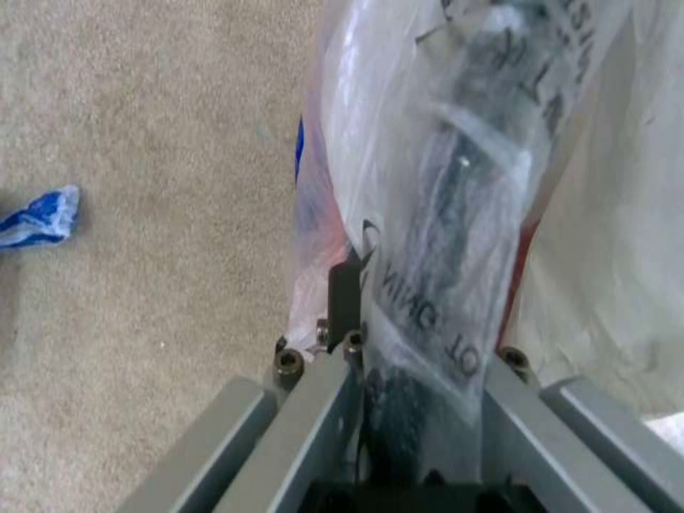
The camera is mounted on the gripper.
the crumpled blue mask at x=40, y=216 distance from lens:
327 millimetres
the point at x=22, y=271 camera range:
347 millimetres
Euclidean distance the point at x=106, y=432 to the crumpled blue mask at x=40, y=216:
180 millimetres
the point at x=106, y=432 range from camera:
373 millimetres
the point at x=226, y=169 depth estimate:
379 millimetres
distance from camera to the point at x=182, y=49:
362 millimetres
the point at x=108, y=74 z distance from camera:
350 millimetres
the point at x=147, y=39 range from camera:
355 millimetres
